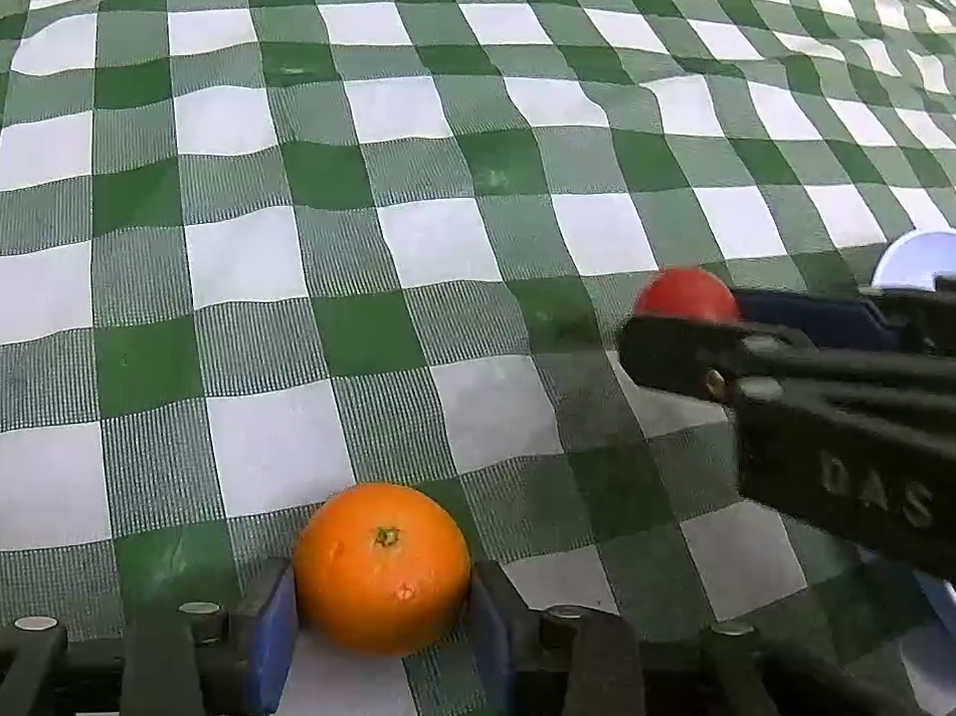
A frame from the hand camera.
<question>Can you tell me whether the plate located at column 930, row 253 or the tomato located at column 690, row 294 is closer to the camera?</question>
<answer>tomato</answer>
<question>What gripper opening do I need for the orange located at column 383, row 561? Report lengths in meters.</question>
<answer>0.034</answer>
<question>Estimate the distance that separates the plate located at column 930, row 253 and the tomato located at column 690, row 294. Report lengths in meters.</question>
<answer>0.165</answer>
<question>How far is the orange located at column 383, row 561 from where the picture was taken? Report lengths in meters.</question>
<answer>0.139</answer>
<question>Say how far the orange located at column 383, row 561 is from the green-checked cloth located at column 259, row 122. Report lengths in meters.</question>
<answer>0.163</answer>
